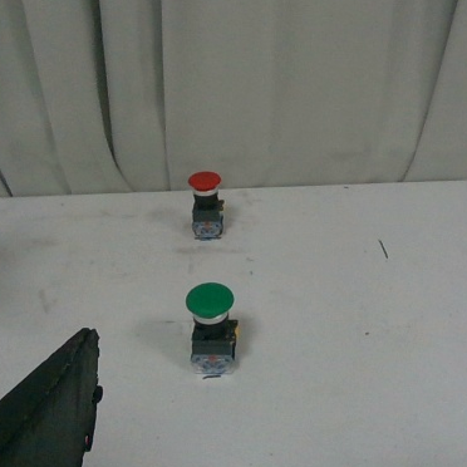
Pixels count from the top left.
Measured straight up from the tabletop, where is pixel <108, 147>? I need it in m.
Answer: Its height is 0.078 meters.
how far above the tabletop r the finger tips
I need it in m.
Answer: I'd estimate 0.263 meters.
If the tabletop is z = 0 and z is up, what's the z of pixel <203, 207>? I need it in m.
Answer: Its height is 0.044 meters.
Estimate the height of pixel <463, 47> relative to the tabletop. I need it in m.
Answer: Its height is 0.199 meters.
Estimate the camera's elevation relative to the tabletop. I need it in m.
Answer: It's 0.334 meters up.
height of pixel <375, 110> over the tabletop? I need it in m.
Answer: It's 0.118 meters up.
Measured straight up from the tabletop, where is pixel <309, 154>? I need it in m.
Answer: Its height is 0.056 meters.
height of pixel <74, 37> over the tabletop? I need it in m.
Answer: Its height is 0.224 meters.
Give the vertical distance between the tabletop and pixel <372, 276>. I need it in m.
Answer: Its height is 0.000 meters.
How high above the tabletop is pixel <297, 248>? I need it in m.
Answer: Its height is 0.000 meters.
